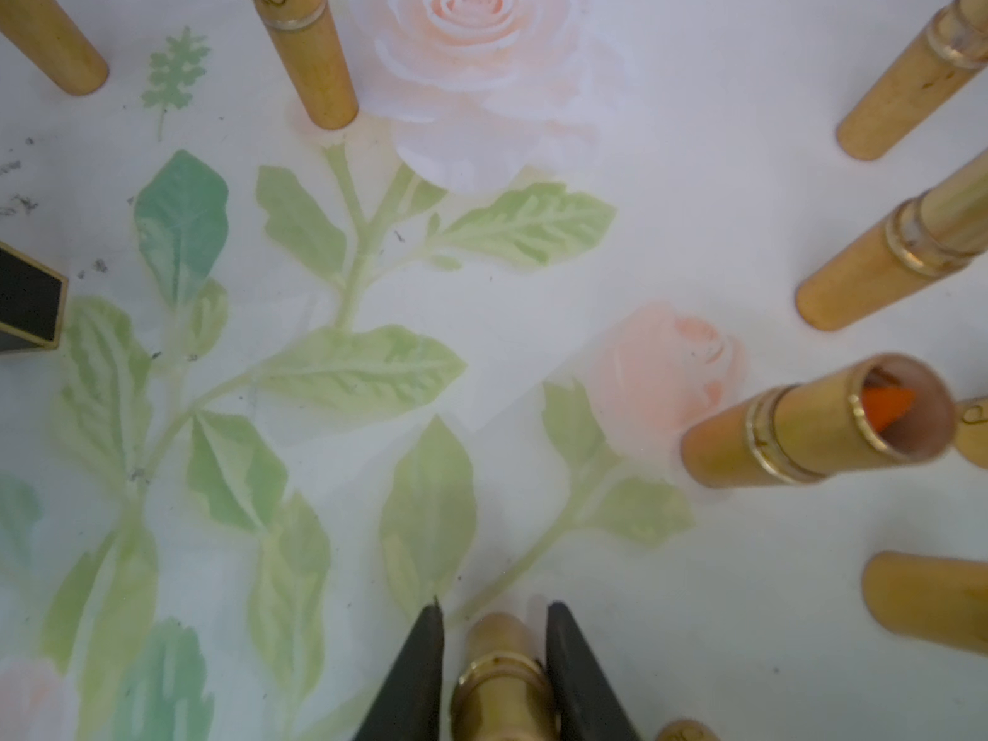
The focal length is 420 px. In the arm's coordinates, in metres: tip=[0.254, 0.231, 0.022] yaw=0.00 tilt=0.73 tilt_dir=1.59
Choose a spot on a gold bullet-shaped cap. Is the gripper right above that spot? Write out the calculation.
Gold bullet-shaped cap: at (501, 705)
Going straight down, the gripper lands at: (495, 621)
Offset right in the picture ≈ 0.001 m
Offset up in the picture ≈ -0.004 m
Picture right, in the arm's axes = (cos(yaw), sin(yaw)) = (cos(0.00), sin(0.00)) = (1.000, 0.000)
Picture up, in the arm's axes = (-sin(yaw), cos(yaw)) = (0.000, 1.000)
Move = offset right * picture right + offset up * picture up = 0.001 * (1.000, 0.000) + (-0.004) * (0.000, 1.000) = (0.001, -0.004) m
New position = tip + move = (0.254, 0.231) + (0.001, -0.004) = (0.255, 0.227) m
Distance to move = sqrt(0.001^2 + (-0.004)^2) = 0.004 m
Lined up (within 0.02 m)? 0.004 < 0.02, so yes
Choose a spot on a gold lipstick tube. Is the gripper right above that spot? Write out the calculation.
Gold lipstick tube: at (930, 251)
Going straight down, the gripper lands at: (495, 621)
Offset right in the picture ≈ 0.099 m
Offset up in the picture ≈ 0.078 m
Picture right, in the arm's axes = (cos(yaw), sin(yaw)) = (cos(0.00), sin(0.00)) = (1.000, 0.000)
Picture up, in the arm's axes = (-sin(yaw), cos(yaw)) = (0.000, 1.000)
Move = offset right * picture right + offset up * picture up = 0.099 * (1.000, 0.000) + 0.078 * (0.000, 1.000) = (0.099, 0.078) m
New position = tip + move = (0.254, 0.231) + (0.099, 0.078) = (0.353, 0.309) m
Distance to move = sqrt(0.099^2 + 0.078^2) = 0.126 m
Lined up (within 0.02 m)? 0.126 >= 0.02, so no
